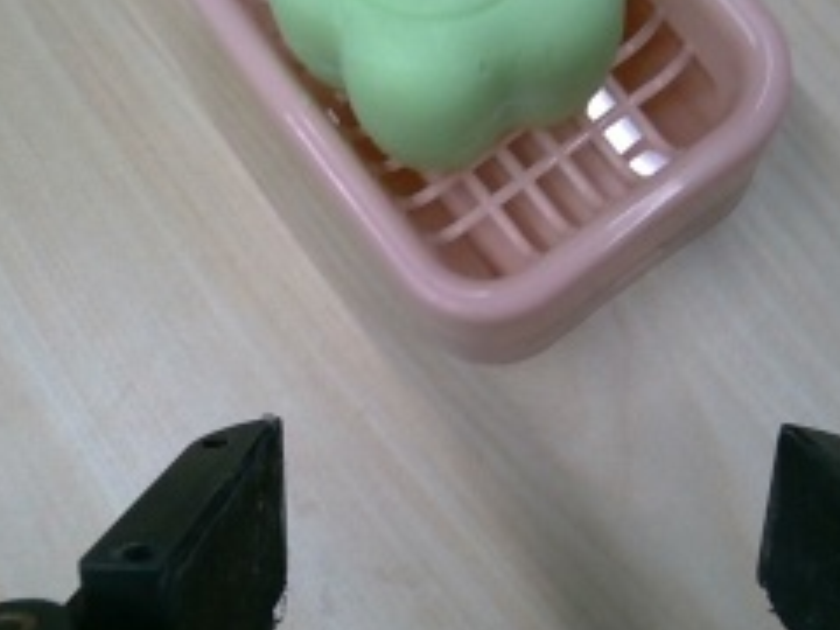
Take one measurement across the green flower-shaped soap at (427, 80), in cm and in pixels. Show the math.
Real size: about 5.2 cm
Endpoints: (320, 80), (600, 80)
Size in the image = 600 - 320 = 280 px
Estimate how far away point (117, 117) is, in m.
0.185
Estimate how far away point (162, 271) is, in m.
0.179
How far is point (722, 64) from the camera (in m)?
0.146
